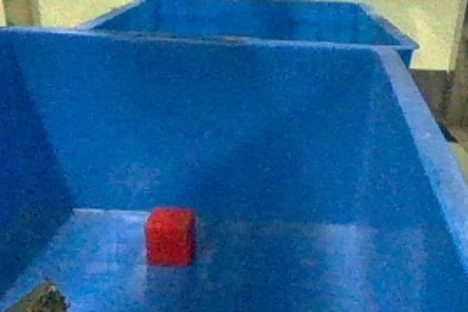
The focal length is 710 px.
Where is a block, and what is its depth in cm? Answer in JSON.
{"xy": [170, 235], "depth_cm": 55.6}
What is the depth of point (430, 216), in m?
0.314
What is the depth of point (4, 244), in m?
0.587
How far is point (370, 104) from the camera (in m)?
0.604
